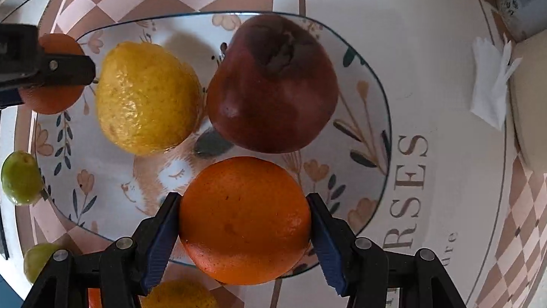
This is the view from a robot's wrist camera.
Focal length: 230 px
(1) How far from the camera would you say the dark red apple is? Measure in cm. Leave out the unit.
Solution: 8.5
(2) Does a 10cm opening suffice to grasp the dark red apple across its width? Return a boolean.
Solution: true
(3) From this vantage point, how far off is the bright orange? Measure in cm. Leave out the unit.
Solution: 8.5
